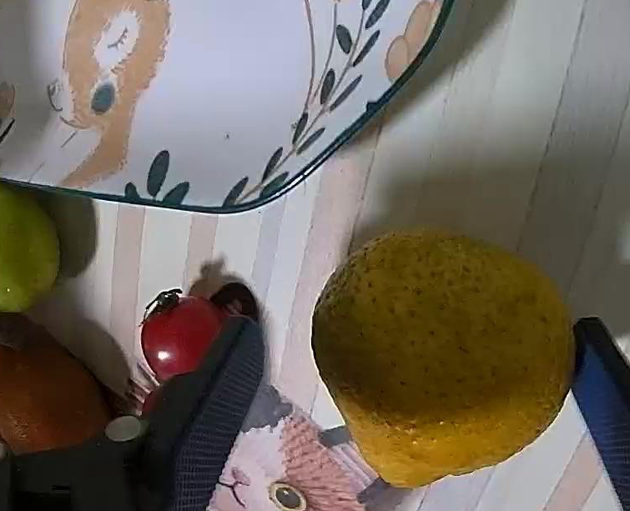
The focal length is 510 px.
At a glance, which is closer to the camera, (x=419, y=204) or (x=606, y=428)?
(x=606, y=428)

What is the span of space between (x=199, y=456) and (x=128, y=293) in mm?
125

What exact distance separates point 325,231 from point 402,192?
0.026 meters

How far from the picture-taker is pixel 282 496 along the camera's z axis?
18.4cm

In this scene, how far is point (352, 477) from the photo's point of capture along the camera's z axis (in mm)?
167

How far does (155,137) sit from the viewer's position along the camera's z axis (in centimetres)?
15.7

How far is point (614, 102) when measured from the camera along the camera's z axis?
0.354ft

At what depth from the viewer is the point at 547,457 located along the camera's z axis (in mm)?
135

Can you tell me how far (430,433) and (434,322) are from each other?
2.1 cm

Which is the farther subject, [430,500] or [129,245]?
[129,245]

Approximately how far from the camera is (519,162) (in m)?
0.122

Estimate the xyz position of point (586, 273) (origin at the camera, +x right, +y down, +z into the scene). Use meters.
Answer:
(0.069, 0.006, 0.120)

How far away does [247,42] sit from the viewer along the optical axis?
142mm

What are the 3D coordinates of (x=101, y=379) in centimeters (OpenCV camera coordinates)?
(-9.9, 5.8, 22.0)

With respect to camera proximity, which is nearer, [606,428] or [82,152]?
[606,428]

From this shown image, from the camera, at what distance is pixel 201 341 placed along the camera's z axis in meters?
0.157

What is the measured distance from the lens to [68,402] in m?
0.190

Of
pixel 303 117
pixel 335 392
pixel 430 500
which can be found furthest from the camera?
pixel 430 500

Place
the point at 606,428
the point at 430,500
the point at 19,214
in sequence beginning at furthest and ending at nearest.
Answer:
the point at 19,214 → the point at 430,500 → the point at 606,428

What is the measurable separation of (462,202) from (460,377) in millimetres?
59

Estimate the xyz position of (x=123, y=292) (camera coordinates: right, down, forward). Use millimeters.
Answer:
(-78, 16, 199)

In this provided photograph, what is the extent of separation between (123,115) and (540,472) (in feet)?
0.581

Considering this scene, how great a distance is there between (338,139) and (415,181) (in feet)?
0.108
